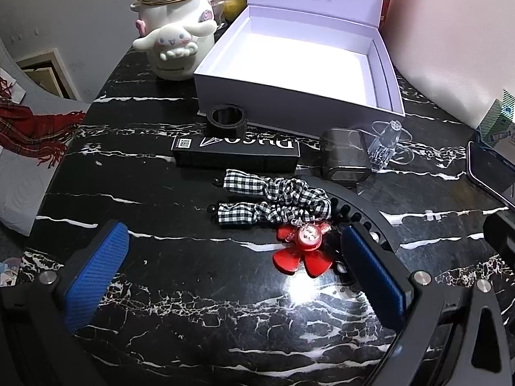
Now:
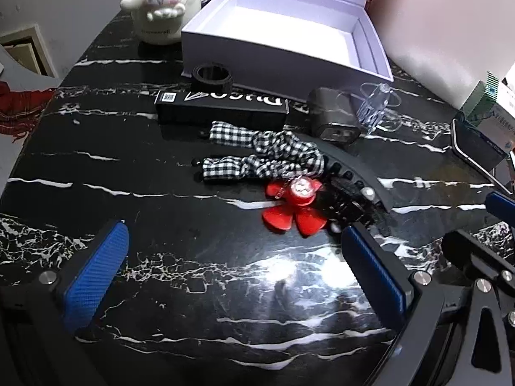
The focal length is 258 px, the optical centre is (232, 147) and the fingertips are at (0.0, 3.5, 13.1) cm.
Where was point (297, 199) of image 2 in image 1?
[305, 245]
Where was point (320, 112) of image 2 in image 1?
[332, 149]
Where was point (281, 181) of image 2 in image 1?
[291, 226]
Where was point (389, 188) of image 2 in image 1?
[398, 224]
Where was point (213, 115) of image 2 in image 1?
[227, 160]
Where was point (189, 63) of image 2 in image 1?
[204, 105]
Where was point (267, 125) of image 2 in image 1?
[280, 167]
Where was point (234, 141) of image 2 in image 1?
[247, 190]
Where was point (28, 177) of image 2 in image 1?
[55, 216]
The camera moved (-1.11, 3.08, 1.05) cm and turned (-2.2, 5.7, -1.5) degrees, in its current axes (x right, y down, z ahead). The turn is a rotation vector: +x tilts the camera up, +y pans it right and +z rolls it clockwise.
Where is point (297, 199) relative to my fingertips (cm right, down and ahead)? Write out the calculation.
Match in image 1: (305, 245)
Lens distortion: too large to triangulate
Estimated depth ≈ 17.2 cm
Right of the camera ≈ 4.5 cm
Down from the camera ≈ 3.6 cm
Offset = (right, down, depth) − fingertips = (4.5, 3.6, 17.2) − (0.0, 3.5, 13.1) = (4.5, 0.1, 4.1) cm
Between the fingers? no
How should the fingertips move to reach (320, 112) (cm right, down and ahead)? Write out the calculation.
Match in image 1: (332, 149)
Lens distortion: too large to triangulate
Estimated depth ≈ 21.5 cm
Right of the camera ≈ 7.7 cm
Down from the camera ≈ -3.1 cm
Offset = (right, down, depth) − fingertips = (7.7, -3.1, 21.5) − (0.0, 3.5, 13.1) = (7.7, -6.6, 8.4) cm
Between the fingers? no
